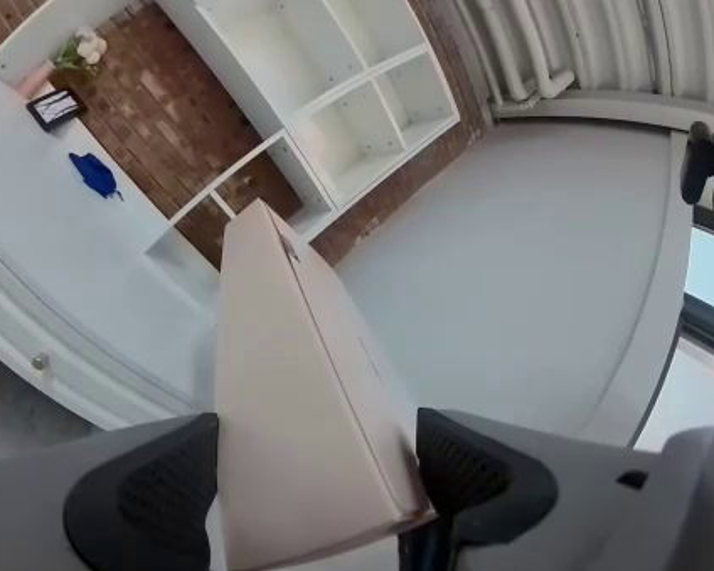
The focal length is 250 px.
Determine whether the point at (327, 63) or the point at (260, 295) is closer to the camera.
point at (260, 295)
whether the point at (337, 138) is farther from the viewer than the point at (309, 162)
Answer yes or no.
yes
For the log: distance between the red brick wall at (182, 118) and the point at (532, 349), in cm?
124.7
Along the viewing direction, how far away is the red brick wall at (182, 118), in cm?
65.6
